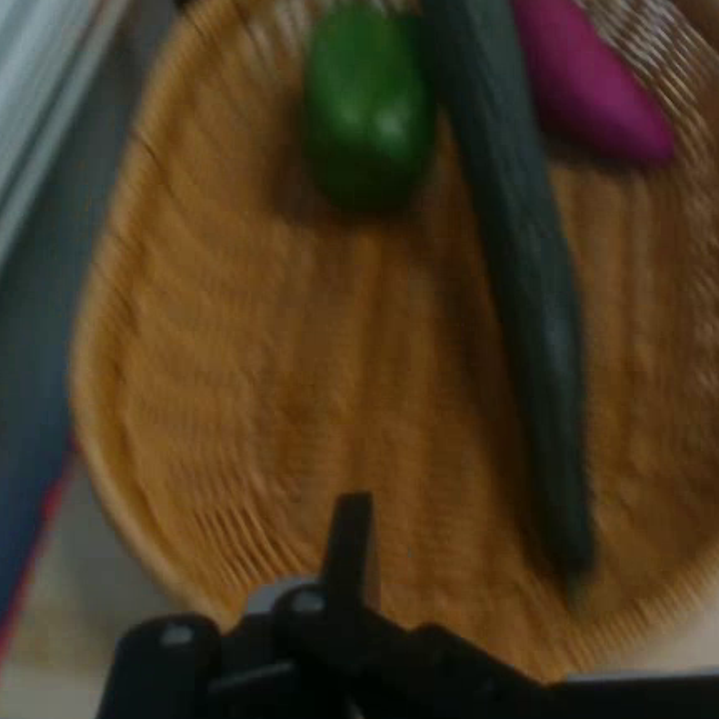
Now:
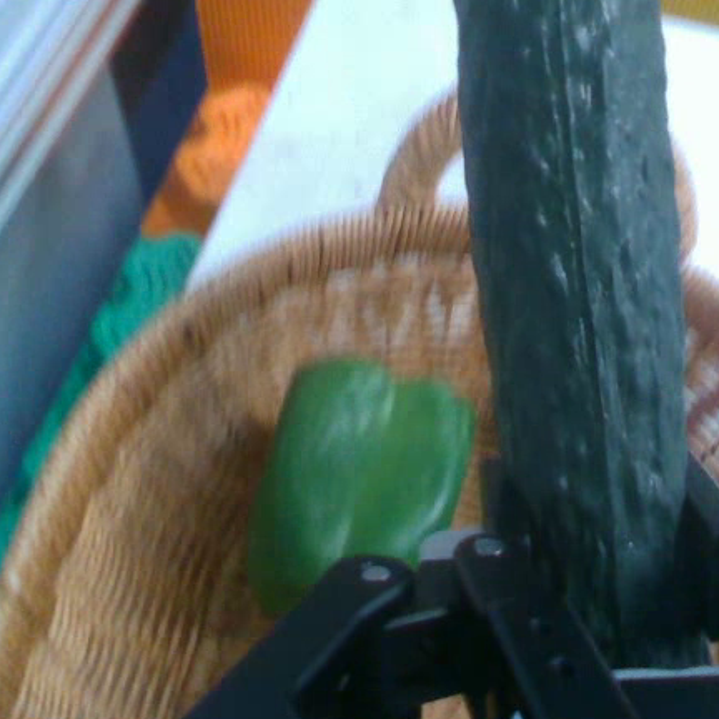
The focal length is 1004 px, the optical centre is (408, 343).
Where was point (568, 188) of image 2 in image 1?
out of view
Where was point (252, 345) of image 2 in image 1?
[285, 19]
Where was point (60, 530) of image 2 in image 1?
[169, 123]
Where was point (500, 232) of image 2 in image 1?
out of view
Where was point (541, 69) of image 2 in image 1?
out of view
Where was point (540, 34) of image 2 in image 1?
out of view
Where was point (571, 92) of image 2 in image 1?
out of view
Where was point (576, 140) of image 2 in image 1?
out of view
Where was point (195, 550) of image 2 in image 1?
[264, 159]
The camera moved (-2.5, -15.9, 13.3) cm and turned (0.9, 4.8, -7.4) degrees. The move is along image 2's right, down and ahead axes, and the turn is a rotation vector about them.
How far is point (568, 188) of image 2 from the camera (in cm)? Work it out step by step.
In image 1: out of view, so can't triangulate
Depth by eye ≈ 14.2 cm
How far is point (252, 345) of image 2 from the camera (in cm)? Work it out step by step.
In image 1: (285, 19)
Lens distortion: small
With the camera's turn undone = (285, 19) rotated by (-0.9, -4.8, 7.4) degrees = (242, 14)
Shift in y = 14 - 345 = -331 px
Pixels from centre = 14 - 343 = -329 px
Depth = (focal length × move down - pixels from centre × move ahead) / shift = (1004 × (-15.9) - (-329) × 13.3) / (-331) = (-15963.6 - (-4375.7)) / (-331) = -11587.9 / (-331) = 35.0 cm
